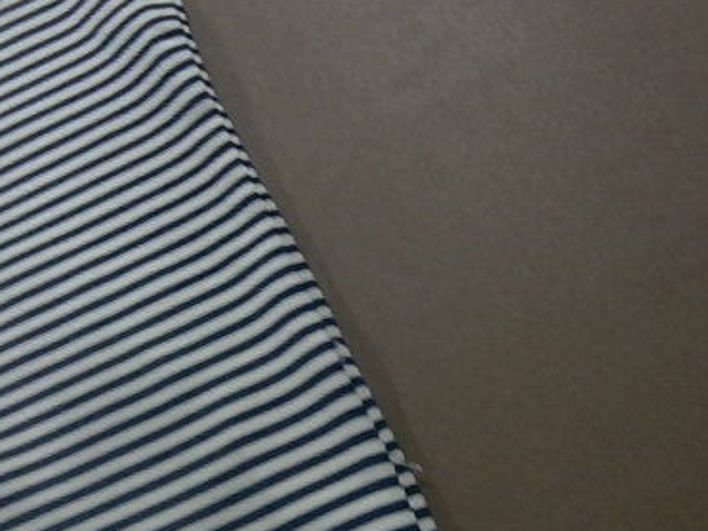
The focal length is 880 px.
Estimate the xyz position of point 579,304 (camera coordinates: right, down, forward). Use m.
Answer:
(0.059, 0.010, 0.230)

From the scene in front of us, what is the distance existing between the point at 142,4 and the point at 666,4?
0.159 meters

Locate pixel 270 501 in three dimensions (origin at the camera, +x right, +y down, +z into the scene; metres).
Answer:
(-0.022, 0.061, 0.227)

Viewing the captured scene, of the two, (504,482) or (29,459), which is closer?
(504,482)

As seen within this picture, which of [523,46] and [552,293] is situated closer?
[552,293]

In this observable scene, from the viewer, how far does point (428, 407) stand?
231 mm

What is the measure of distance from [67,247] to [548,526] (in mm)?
160

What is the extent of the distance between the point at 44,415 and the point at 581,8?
0.192m

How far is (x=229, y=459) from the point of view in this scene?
0.234m

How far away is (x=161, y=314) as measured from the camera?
0.253 meters

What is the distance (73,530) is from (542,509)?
4.96 inches

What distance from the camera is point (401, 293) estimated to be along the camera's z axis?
24.3 cm

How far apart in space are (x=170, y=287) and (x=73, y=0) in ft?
0.360

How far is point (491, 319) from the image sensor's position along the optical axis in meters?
0.234

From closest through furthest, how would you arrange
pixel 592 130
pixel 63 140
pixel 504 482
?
pixel 504 482 < pixel 592 130 < pixel 63 140

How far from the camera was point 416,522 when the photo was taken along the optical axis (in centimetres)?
21.6

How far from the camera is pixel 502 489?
219mm

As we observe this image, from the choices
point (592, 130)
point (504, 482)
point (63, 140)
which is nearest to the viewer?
point (504, 482)

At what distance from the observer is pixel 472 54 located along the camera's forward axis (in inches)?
10.21

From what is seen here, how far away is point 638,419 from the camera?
217 mm

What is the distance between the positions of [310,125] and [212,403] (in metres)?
0.087

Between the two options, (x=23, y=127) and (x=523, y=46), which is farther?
(x=23, y=127)

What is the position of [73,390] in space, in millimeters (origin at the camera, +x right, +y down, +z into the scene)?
(-80, 36, 252)
